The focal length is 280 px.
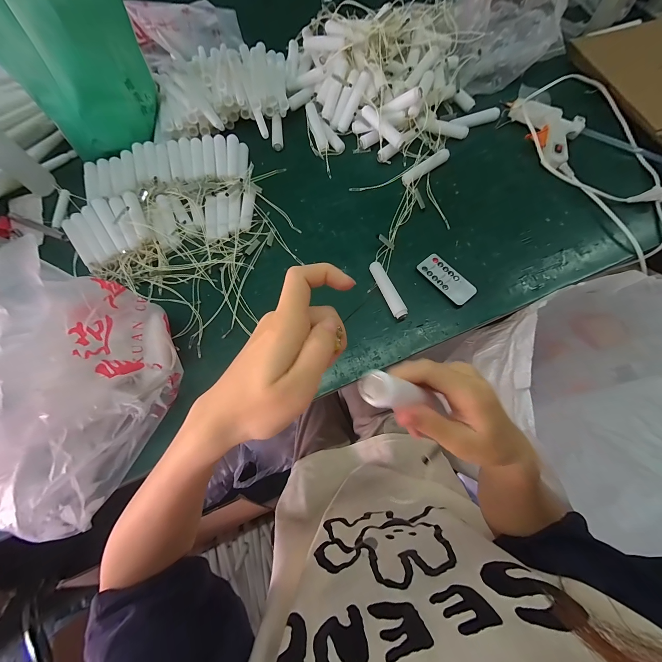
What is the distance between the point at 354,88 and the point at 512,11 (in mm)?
344

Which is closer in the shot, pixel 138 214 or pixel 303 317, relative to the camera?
pixel 303 317

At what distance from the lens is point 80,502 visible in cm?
32.4

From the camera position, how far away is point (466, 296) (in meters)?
0.39

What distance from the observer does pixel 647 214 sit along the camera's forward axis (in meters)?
0.44

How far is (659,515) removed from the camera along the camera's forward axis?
372mm

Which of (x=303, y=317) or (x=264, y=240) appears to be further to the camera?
(x=264, y=240)

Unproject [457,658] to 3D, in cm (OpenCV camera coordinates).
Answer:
(8.0, 20.7, 17.9)

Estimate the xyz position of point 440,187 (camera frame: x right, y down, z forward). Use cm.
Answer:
(18.3, -23.8, 47.0)

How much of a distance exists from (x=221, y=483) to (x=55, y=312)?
0.88m

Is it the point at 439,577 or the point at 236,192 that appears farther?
the point at 236,192

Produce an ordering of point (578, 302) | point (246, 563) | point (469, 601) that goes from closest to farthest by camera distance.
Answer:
1. point (469, 601)
2. point (578, 302)
3. point (246, 563)

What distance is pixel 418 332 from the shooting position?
0.38 m

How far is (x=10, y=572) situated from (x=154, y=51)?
177.4 centimetres

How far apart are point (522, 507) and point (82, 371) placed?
1.483 feet

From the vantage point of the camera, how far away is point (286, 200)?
0.47 metres

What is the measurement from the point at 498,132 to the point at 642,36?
42.5 centimetres

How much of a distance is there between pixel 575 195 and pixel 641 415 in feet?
1.18

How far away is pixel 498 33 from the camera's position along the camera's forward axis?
20.56 inches

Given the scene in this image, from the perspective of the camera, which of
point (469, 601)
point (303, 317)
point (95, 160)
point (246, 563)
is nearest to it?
point (303, 317)

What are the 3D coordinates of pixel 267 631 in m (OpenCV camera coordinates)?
(-0.054, 0.259, 0.243)

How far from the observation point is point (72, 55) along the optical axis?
1.330ft

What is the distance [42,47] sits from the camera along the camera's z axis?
1.308 feet
